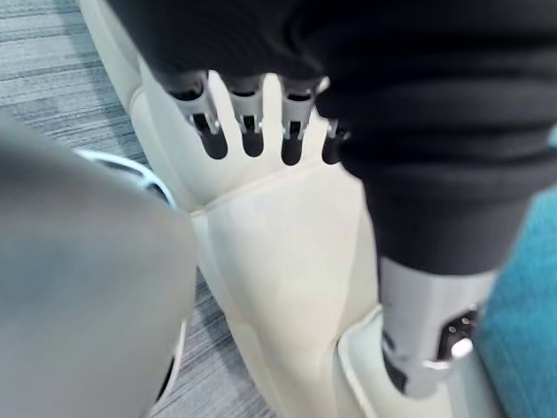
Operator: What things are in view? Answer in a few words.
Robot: Black and silver robot hand, cream upholstery, blue fabric, grey striped floor, blurry grey object
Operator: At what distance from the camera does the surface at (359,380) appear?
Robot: 0.256 m
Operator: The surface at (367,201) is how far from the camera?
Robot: 0.057 m
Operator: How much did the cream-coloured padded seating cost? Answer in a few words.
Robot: Can't tell from the photo
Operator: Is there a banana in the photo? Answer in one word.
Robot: No
